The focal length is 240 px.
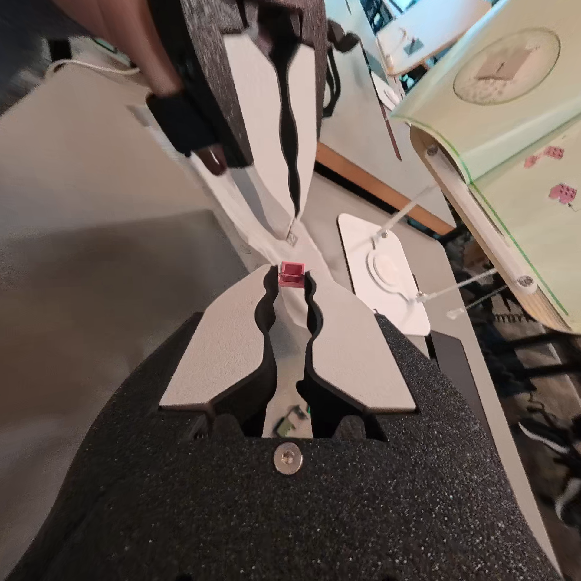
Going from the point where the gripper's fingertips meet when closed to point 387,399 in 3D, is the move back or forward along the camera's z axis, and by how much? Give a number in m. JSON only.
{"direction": "back", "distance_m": 0.078}

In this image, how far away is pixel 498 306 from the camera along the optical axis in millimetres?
1916

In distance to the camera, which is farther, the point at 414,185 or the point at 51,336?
the point at 414,185

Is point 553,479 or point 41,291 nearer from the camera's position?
point 41,291

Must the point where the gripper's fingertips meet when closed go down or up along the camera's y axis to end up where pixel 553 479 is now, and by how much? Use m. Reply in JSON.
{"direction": "down", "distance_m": 1.310}

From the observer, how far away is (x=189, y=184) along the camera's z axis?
0.306 meters

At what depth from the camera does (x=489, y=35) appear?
10.90 inches

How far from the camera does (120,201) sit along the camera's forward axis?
25.2 centimetres

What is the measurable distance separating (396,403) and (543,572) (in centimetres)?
3.2

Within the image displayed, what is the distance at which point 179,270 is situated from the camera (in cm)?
25.2

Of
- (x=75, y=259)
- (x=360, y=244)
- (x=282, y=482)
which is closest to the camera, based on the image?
(x=282, y=482)

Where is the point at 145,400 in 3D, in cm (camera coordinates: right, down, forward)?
(-3.8, 2.9, 6.4)

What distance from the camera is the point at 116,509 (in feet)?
0.140

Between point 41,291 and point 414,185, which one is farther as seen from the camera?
point 414,185

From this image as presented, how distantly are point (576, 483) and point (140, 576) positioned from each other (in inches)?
100.91

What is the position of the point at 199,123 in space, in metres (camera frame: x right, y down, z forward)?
(-0.039, -0.072, 0.106)

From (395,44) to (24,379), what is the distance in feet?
3.530

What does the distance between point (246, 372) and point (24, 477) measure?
0.189 m

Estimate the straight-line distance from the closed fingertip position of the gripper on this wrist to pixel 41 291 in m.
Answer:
0.199

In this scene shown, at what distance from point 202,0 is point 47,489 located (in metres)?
0.256

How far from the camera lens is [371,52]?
3.421 feet

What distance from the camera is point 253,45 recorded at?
92mm

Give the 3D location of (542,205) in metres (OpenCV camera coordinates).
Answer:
(0.270, -0.092, 0.261)

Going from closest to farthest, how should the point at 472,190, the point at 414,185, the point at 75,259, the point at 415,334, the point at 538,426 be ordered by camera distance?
1. the point at 75,259
2. the point at 472,190
3. the point at 415,334
4. the point at 414,185
5. the point at 538,426

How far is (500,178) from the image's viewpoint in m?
0.281

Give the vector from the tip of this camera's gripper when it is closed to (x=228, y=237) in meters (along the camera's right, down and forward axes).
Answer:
(-0.076, -0.055, 0.157)

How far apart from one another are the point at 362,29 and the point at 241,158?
1660 millimetres
